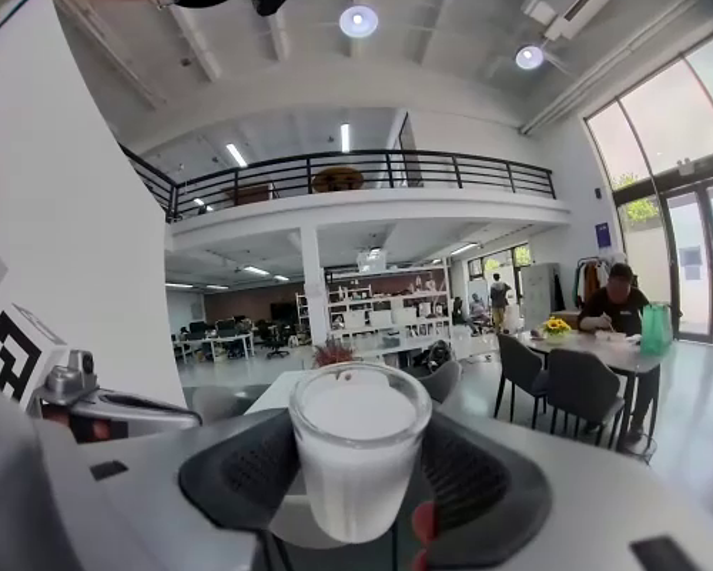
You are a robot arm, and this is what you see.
Prompt: Work out whether the point at (488,167) or the point at (541,251) is the more distant one. Reply in plain English.
Response: Between the point at (488,167) and the point at (541,251), the object deeper in the scene is the point at (541,251).

Prompt: The point at (548,303) is how far from the camera? Roughly is fine. Reply in plain English.
Response: The camera depth at the point at (548,303) is 3.8 m.

Prompt: How far from the camera would you say the point at (354,220) is? Roughly is fine. Reply in plain English.
Response: As far as I can tell, the point at (354,220) is 3.2 m from the camera.

Prompt: what is distance between the point at (492,290) and the point at (387,136)
Roughly is fine. Reply in plain English.
Response: As the crow flies, the point at (492,290) to the point at (387,136) is 5.0 m.

Prompt: i need the depth for the point at (387,136)
Roughly is fine. Reply in plain English.
Response: In this image, the depth of the point at (387,136) is roughly 5.1 m.

Prompt: Range to the point at (438,149)? Roughly is fine. Reply in plain English.
Response: The distance between the lens and the point at (438,149) is 3.8 m.

Prompt: I need to know if the point at (492,290) is closer than 3 m to the camera.
Response: No

